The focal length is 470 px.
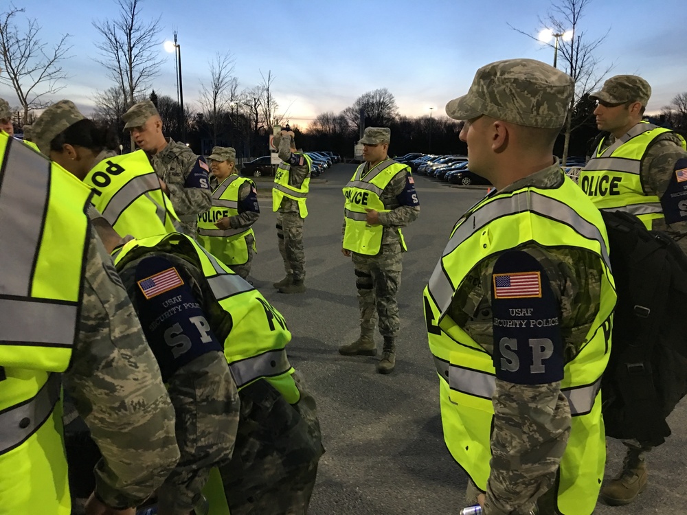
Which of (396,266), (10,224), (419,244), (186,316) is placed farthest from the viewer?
(419,244)

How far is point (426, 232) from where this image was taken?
11.4 m

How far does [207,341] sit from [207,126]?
3771 cm

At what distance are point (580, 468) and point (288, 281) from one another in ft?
19.0

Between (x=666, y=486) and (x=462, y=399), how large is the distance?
227 centimetres

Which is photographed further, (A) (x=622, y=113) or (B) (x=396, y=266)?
(B) (x=396, y=266)

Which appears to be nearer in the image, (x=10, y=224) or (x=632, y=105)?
(x=10, y=224)

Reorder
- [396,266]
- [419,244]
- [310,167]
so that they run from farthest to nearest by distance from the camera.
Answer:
[419,244] → [310,167] → [396,266]

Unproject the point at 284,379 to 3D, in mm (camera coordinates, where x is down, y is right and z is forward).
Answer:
(430, -207, 1656)

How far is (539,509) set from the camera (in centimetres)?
166

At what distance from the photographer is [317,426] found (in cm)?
172

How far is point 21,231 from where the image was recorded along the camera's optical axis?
862mm

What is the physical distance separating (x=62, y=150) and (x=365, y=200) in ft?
9.46

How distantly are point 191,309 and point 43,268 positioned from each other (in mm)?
487

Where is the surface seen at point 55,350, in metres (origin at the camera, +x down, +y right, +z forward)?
(0.18, -0.56, 0.91)

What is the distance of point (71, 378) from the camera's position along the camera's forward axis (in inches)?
39.6

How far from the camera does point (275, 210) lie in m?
7.47

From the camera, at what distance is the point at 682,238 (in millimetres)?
3398

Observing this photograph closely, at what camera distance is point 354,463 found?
313cm

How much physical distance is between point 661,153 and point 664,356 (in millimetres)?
2402

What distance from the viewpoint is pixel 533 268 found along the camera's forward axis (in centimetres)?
127

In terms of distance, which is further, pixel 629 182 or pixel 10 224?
pixel 629 182

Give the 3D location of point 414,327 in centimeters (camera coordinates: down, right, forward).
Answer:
(82, 84, 552)
